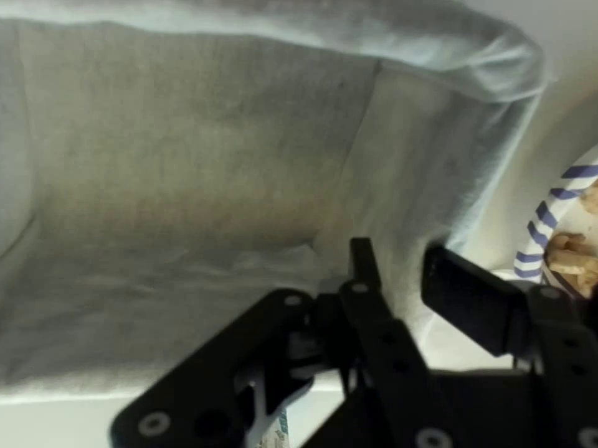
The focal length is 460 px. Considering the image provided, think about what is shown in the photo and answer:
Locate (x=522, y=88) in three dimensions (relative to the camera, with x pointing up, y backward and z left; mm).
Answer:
(37, -123, -61)

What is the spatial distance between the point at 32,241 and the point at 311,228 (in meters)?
0.129

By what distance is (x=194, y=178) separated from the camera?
21.0 centimetres

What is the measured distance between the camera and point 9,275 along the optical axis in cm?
20.3

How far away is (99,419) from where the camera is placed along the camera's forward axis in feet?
1.104

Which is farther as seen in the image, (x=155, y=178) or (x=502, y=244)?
(x=502, y=244)

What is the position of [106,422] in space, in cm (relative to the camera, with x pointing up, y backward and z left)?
(-14.5, -33.8, 14.0)

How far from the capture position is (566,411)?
7.3 centimetres

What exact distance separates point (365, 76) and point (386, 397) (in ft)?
0.471

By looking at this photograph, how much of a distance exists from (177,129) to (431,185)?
0.360 feet

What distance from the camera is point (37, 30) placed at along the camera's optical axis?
16.9 cm

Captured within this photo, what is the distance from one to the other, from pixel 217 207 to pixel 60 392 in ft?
0.323

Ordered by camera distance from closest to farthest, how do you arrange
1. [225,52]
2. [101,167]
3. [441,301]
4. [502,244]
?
1. [441,301]
2. [225,52]
3. [101,167]
4. [502,244]

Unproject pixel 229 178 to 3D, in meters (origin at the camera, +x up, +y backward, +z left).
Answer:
(0.021, -0.211, 0.032)

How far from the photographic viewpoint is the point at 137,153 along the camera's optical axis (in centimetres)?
20.2

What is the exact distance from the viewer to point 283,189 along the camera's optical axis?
21.6 cm

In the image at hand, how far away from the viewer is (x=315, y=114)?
197mm

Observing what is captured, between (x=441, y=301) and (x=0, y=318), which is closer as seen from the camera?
(x=441, y=301)

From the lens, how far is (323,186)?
21.6 cm

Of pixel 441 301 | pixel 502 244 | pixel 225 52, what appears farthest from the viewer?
pixel 502 244

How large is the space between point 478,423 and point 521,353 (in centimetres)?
1.9

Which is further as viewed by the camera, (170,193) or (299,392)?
(170,193)
